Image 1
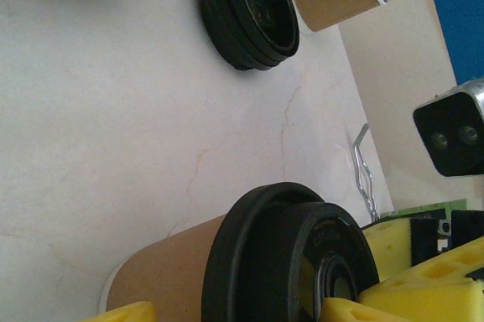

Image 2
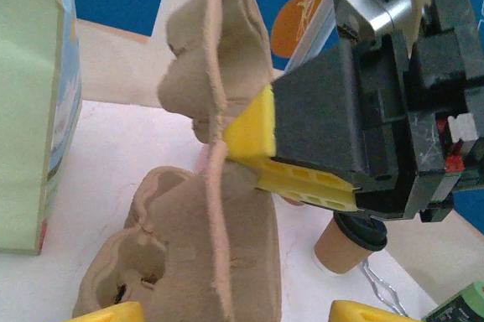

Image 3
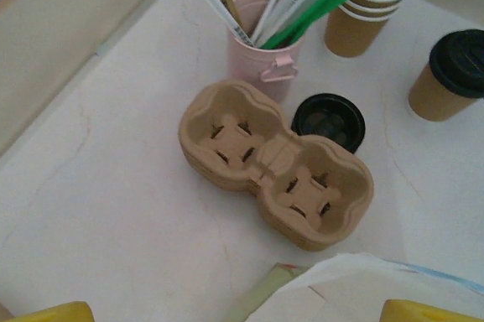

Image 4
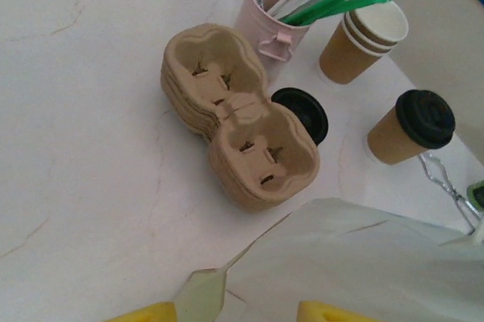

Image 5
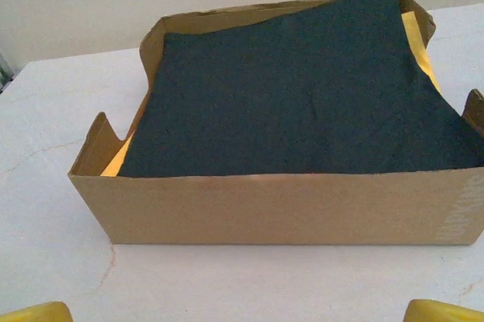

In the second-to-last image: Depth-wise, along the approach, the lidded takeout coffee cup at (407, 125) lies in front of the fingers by 35.6 cm.
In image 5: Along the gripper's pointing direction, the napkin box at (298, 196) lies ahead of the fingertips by 6.7 cm.
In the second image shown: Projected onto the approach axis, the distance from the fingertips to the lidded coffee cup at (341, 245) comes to 33.3 cm.
